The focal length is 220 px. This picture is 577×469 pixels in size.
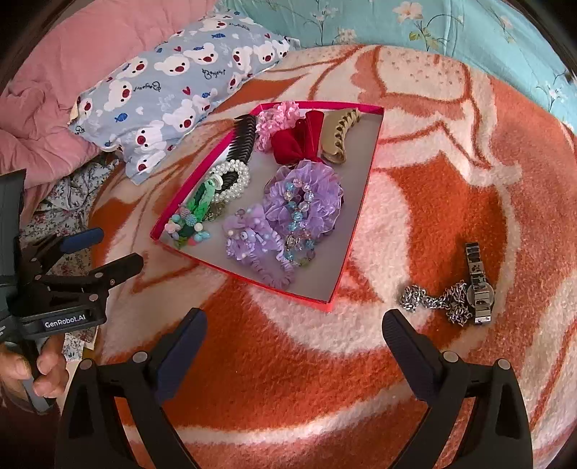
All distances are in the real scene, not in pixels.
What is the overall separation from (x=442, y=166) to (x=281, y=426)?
323mm

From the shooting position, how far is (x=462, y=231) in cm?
18.5

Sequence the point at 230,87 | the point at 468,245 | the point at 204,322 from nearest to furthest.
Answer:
the point at 204,322, the point at 468,245, the point at 230,87

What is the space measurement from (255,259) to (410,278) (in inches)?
5.50

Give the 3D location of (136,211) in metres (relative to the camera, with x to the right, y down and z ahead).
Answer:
(-0.266, -0.062, 0.307)

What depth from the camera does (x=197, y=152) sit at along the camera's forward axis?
34.3cm

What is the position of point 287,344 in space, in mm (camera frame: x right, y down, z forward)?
(-4, 75, 162)

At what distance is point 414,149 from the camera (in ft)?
0.78

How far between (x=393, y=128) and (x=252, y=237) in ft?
0.85

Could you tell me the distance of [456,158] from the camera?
224 mm

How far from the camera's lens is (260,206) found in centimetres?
17.8

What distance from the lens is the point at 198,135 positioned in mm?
382

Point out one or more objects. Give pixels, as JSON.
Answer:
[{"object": "silver chain necklace", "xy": [432, 303]}]

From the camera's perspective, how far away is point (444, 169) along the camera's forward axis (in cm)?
21.9

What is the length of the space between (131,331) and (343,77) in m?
0.52

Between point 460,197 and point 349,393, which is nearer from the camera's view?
point 349,393

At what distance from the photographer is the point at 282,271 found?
18.7cm

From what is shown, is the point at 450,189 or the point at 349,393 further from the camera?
the point at 450,189
